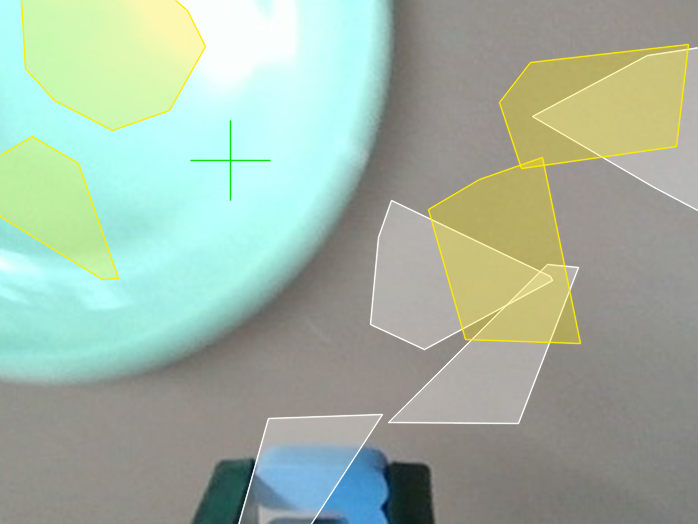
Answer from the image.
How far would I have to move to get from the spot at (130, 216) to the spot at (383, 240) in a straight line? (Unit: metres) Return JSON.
{"answer_m": 0.077}
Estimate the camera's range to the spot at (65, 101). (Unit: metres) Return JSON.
{"answer_m": 0.263}
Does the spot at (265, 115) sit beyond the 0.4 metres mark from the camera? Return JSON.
{"answer": false}
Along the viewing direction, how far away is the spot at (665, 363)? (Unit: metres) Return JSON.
{"answer_m": 0.253}
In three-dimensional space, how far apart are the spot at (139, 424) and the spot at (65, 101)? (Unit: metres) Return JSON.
{"answer_m": 0.102}
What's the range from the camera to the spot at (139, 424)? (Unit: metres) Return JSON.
{"answer_m": 0.274}
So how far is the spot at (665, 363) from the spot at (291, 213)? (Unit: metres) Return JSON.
{"answer_m": 0.117}
